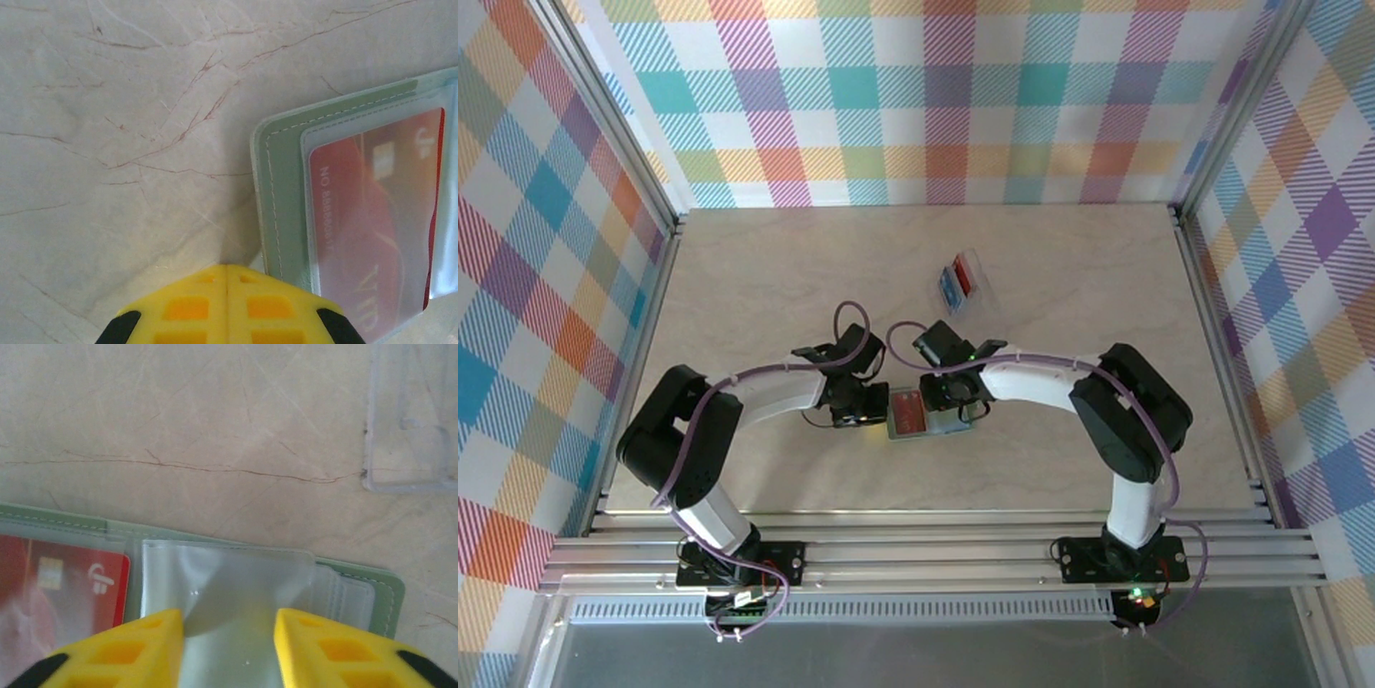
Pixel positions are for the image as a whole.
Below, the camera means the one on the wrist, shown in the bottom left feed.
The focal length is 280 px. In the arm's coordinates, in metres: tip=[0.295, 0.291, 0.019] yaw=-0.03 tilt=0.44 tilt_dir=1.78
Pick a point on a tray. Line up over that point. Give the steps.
Tray: pixel (408, 422)
Where the gripper would land: (231, 618)
Gap right in the image ≈ 0.057 m
Gap up in the image ≈ 0.064 m
Image right, in the arm's axes = (cos(yaw), sin(yaw)) = (cos(-0.03), sin(-0.03)) = (1.000, -0.030)
Image up, in the arm's axes = (-sin(yaw), cos(yaw)) = (0.030, 1.000)
Move = gap right × image right + gap up × image up = 0.057 × (1.000, -0.030) + 0.064 × (0.030, 1.000) = (0.059, 0.062) m
New position = tip + move = (0.295, 0.291) + (0.059, 0.062) = (0.354, 0.353) m
Distance to move = √(0.059² + 0.062²) = 0.086 m
Already lined up (within 0.02 m)? 0.086 ≥ 0.02, so no
